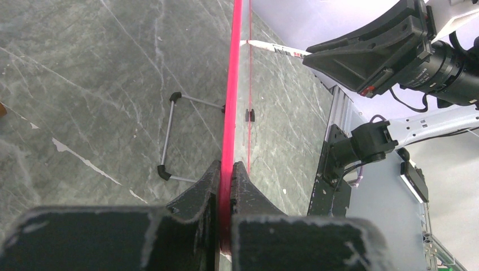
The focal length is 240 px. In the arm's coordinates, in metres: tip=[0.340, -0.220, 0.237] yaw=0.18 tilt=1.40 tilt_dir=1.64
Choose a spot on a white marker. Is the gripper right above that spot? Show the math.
White marker: at (277, 48)
Spot straight below the gripper: (134, 216)
Gap right in the picture ≈ 0.093 m
Gap up in the picture ≈ 0.196 m
Picture right, in the arm's axes = (cos(yaw), sin(yaw)) = (cos(0.18), sin(0.18)) = (0.984, 0.179)
Picture up, in the arm's axes = (-sin(yaw), cos(yaw)) = (-0.179, 0.984)
Move = gap right × picture right + gap up × picture up = 0.093 × (0.984, 0.179) + 0.196 × (-0.179, 0.984) = (0.056, 0.210) m
Target = tip + move = (0.340, -0.220) + (0.056, 0.210) = (0.396, -0.010) m
Length of the move = √(0.056² + 0.210²) = 0.217 m
Lined up (within 0.02 m)? 0.217 ≥ 0.02, so no
